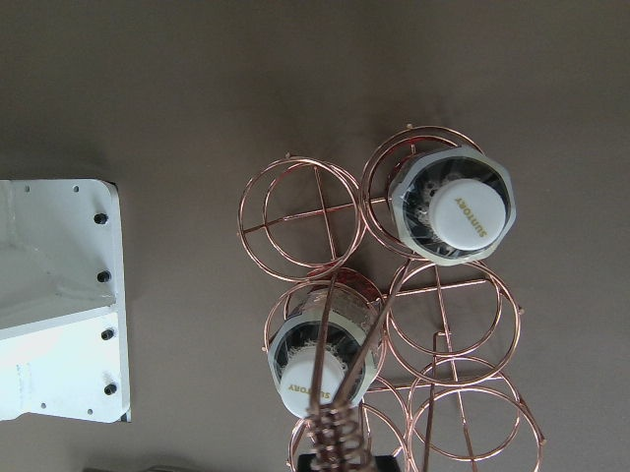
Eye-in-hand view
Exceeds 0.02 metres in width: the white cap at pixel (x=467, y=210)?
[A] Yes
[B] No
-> [A] Yes
